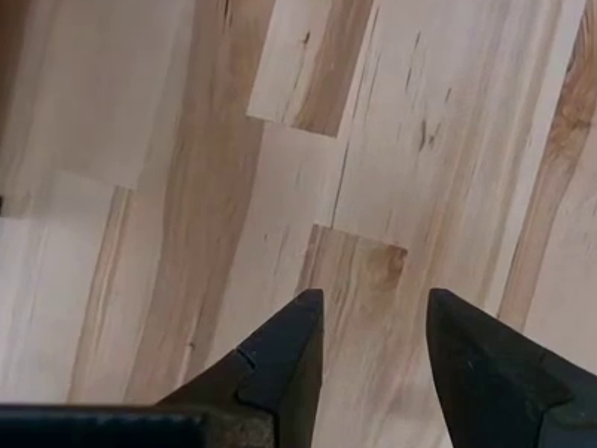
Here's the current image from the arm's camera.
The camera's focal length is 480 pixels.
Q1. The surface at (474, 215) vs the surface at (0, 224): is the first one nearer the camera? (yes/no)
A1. yes

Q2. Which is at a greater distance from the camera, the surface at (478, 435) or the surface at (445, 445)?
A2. the surface at (445, 445)

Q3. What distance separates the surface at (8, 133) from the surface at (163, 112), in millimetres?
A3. about 85 mm

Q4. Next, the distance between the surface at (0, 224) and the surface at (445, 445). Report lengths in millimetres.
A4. about 242 mm

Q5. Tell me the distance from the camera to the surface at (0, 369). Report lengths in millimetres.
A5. about 257 mm

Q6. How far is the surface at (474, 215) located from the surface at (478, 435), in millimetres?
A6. about 142 mm

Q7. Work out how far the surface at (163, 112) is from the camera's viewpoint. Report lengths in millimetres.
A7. about 236 mm

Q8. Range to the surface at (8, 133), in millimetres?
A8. about 255 mm

